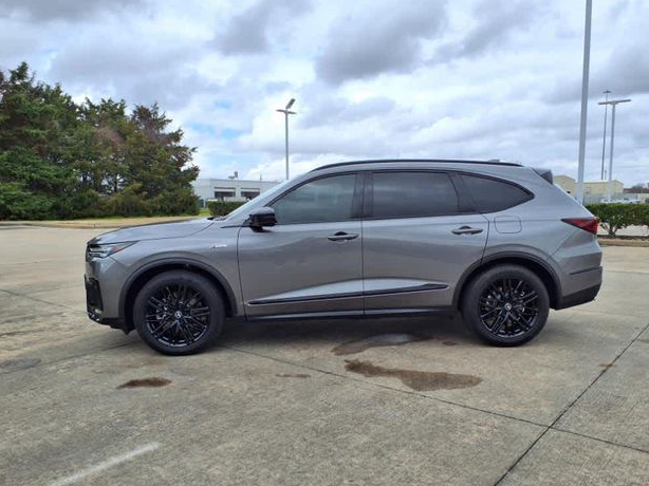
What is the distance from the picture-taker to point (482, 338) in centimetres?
513

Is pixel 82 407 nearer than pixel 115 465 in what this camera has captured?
No

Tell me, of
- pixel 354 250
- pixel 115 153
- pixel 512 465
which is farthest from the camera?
pixel 115 153

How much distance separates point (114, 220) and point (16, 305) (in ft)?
94.3

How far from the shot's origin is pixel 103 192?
133ft

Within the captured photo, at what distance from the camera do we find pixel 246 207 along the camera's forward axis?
5.13 meters

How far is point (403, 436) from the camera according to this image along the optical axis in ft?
10.8

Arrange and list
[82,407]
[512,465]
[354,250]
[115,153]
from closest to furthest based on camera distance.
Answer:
[512,465]
[82,407]
[354,250]
[115,153]

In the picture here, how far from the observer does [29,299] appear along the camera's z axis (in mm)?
7913

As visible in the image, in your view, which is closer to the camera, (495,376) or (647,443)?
(647,443)

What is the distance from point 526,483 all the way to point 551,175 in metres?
3.53

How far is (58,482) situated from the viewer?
2.84 meters

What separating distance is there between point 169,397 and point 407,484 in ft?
6.46

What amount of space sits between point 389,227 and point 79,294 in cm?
547

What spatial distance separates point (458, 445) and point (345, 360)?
5.67 feet

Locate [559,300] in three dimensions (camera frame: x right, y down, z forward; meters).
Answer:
(2.24, 0.55, 5.18)

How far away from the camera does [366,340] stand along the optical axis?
5439mm

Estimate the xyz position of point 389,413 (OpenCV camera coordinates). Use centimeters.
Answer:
(43, 114, 363)

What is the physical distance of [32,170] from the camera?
34.2 m

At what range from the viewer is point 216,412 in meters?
3.70

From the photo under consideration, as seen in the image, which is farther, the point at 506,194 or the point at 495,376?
the point at 506,194

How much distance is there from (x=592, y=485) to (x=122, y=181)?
4262 cm

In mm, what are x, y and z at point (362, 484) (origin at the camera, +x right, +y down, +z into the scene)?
(191, 1230, 2773)
